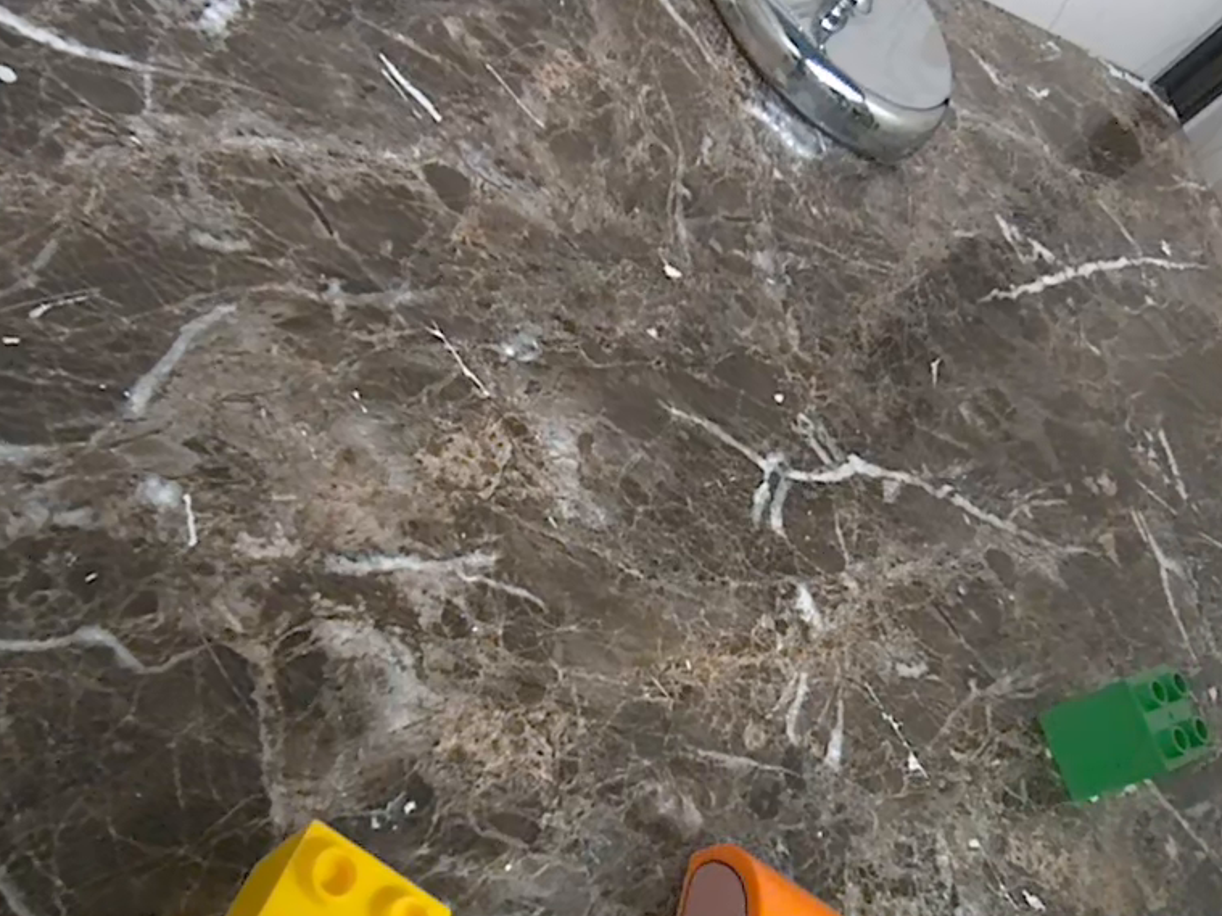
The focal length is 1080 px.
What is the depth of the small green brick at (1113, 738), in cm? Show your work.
True span: about 5.1 cm
Endpoints: (1053, 760), (1197, 708)
Span in pixels = sqrt((1197 - 1053)^2 + (760 - 708)^2) = 153 px
Depth = focal length * true span / span in pixels = 1080 * 5.1 / 153 = 36.0 cm
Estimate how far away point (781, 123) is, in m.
0.465
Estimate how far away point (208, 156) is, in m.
0.291
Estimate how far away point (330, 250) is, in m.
0.301
